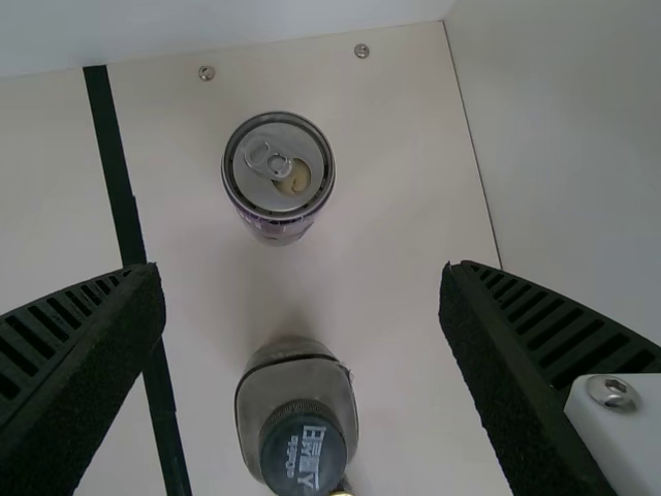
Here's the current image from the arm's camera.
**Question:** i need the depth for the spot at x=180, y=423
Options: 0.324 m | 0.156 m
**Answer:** 0.324 m

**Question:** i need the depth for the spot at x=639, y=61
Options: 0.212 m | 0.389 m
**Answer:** 0.212 m

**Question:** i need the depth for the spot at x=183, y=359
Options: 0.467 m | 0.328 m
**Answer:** 0.328 m

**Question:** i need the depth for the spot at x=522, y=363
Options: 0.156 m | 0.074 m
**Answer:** 0.074 m

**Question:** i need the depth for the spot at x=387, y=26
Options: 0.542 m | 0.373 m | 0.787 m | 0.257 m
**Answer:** 0.373 m

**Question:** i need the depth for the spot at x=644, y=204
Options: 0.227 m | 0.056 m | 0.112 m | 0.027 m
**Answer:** 0.227 m

